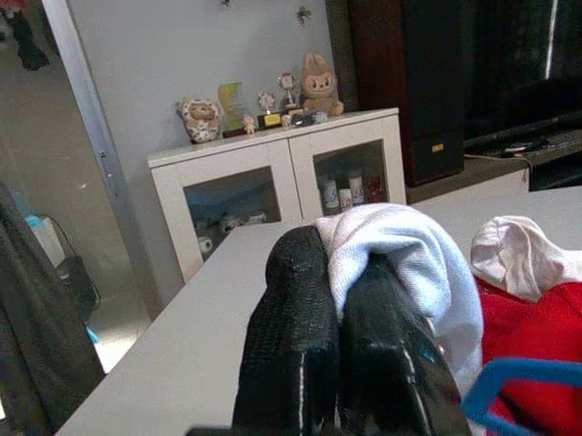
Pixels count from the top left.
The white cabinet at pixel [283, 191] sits 107 cm from the camera.
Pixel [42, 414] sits 116 cm from the camera.
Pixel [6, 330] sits 108 cm from the camera.
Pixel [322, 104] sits 137 cm from the camera.
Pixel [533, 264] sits 36 cm from the camera.
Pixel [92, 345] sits 120 cm from the camera.
